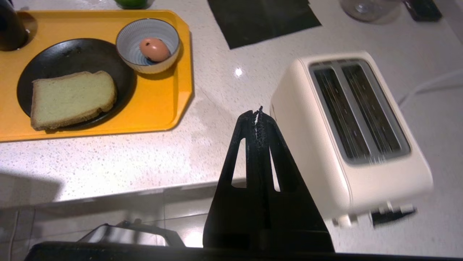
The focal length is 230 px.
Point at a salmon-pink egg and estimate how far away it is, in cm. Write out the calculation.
Location: (154, 49)
Edge pixels: (144, 39), (164, 59)
Span in the image = √((164 − 144)² + (59 − 39)²) = 28 px
Real span ≈ 5.3 cm
Depth = focal length × real span ÷ span in the image = 230 × 5.3 ÷ 28 = 43.5 cm
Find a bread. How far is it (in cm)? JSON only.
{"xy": [72, 98], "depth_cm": 40.9}
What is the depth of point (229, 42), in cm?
51.6
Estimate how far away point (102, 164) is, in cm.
40.1
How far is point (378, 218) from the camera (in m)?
0.261
